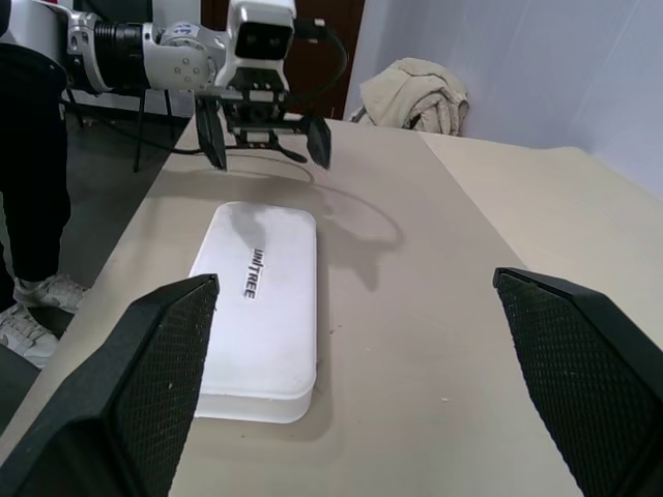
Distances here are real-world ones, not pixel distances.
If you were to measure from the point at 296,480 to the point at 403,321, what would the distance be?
0.458ft

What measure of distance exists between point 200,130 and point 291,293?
0.151 meters

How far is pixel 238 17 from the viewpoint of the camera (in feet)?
0.958

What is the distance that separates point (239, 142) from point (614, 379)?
34.2cm

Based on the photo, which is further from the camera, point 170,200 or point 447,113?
point 447,113

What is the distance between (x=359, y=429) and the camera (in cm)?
23.0

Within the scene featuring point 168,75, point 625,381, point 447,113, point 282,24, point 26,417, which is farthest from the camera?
point 447,113

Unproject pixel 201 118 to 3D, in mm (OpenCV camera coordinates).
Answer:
(-101, -106, 330)

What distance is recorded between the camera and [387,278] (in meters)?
0.345

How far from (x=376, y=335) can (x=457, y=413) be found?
7.2 cm

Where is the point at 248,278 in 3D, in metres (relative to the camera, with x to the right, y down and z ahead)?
(-0.056, 0.021, 0.292)

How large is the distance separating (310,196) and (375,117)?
34.18 inches

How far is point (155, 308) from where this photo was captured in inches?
2.86

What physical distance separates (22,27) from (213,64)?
14.9 centimetres

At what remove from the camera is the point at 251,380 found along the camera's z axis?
0.222 metres

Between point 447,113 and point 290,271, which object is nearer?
point 290,271

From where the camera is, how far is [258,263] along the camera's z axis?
0.307m

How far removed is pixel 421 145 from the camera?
0.648m

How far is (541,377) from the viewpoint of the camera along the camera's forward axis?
0.082 metres

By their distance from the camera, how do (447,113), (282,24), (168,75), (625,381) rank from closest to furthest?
(625,381) < (282,24) < (168,75) < (447,113)

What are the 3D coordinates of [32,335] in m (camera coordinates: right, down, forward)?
(-0.688, 0.204, 0.947)

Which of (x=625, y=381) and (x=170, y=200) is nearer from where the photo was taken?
(x=625, y=381)

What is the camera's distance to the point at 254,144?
0.367 meters
